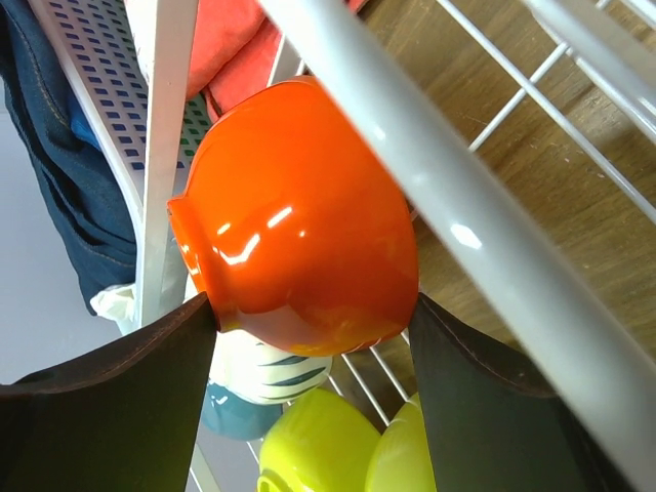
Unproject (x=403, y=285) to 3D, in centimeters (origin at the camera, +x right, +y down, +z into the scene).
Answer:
(2.2, 1.1, 12.3)

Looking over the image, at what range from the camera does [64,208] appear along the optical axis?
287 mm

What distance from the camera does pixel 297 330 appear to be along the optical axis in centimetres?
12.4

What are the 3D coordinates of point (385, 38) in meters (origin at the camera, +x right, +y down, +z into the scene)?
(0.026, -0.102, 0.191)

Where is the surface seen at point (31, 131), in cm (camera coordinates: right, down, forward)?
(-20.0, -8.0, 26.5)

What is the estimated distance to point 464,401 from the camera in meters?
0.09

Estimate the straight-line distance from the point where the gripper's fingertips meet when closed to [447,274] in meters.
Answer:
0.09

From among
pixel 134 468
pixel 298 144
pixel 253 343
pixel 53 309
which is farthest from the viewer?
pixel 53 309

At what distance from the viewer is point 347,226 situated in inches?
4.46

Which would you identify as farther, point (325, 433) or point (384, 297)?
point (325, 433)

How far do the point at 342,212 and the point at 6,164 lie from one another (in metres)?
0.54

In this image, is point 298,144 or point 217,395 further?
point 217,395

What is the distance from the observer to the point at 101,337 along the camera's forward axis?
44.4 centimetres

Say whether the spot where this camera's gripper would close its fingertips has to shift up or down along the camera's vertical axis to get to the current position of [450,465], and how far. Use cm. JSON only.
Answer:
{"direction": "down", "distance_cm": 3.4}

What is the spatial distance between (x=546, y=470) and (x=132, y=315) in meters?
0.39

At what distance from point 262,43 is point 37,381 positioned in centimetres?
20.3

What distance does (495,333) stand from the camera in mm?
197

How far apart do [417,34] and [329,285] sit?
0.13 metres

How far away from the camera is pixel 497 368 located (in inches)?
3.05

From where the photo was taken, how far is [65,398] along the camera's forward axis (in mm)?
64

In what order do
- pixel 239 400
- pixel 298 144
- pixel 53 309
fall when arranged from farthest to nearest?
1. pixel 53 309
2. pixel 239 400
3. pixel 298 144

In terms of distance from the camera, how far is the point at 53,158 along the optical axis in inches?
10.12

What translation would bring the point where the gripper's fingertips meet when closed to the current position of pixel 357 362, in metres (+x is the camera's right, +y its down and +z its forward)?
(0.026, 0.063, 0.145)

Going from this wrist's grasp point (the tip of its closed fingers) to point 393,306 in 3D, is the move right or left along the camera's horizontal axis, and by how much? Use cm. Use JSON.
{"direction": "right", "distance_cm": 2.6}

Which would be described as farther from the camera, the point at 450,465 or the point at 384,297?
the point at 384,297

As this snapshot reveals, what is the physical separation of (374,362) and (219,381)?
0.11 meters

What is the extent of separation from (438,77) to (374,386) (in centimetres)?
20.8
